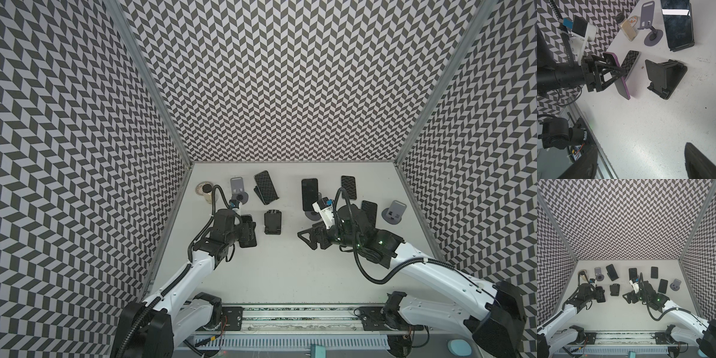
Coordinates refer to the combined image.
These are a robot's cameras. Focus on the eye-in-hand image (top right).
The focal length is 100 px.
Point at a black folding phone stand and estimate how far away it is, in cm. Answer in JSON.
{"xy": [663, 77], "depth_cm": 24.8}
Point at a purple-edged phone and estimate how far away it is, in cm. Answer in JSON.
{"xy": [623, 88], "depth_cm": 30.9}
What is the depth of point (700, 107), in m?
0.26
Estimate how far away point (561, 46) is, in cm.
48.4
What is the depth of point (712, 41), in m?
0.30
